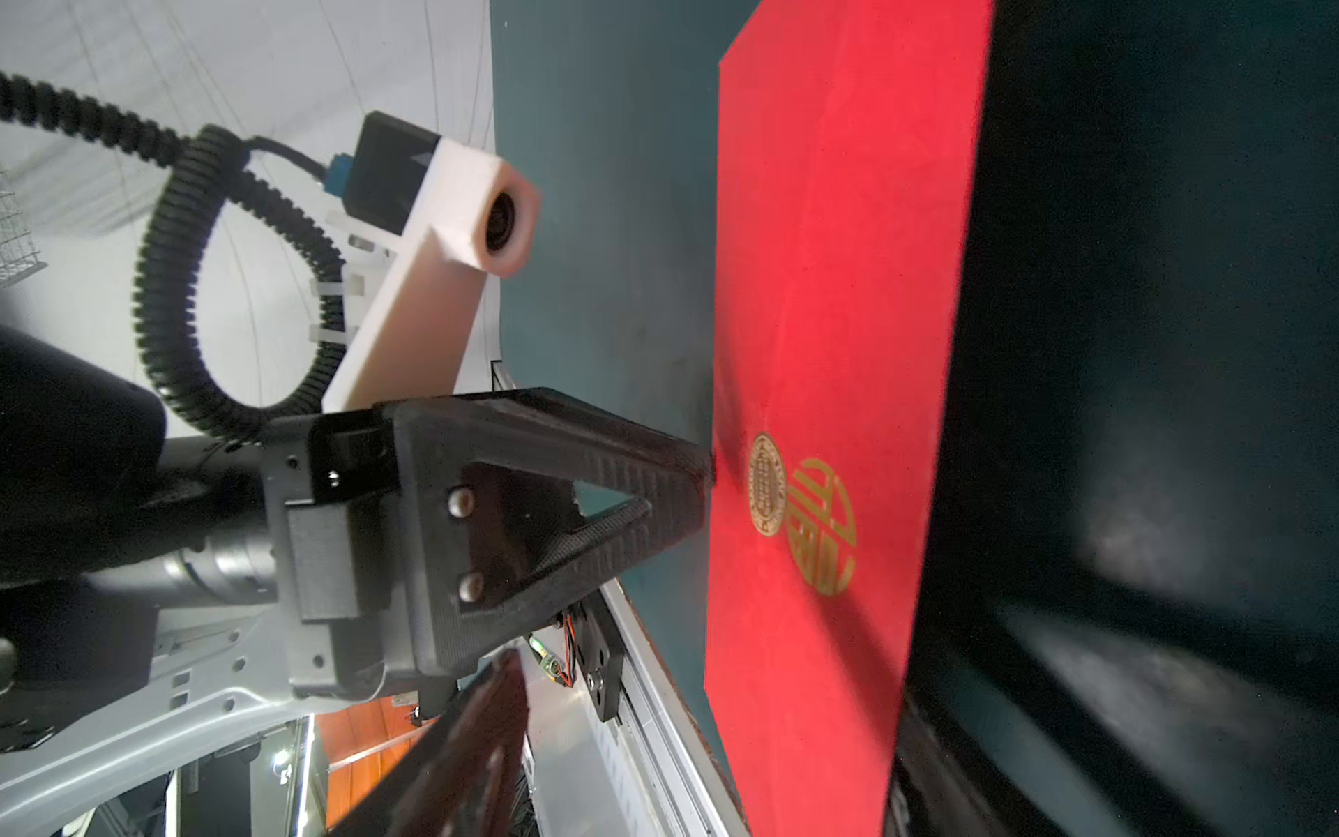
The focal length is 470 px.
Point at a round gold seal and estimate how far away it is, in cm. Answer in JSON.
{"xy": [764, 460], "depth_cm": 12.3}
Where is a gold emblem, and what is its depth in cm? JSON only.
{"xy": [820, 518], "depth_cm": 9.9}
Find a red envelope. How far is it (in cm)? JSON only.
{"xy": [853, 82], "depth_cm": 8.2}
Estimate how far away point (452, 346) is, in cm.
15.1
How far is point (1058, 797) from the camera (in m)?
0.088
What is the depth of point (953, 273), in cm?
6.5
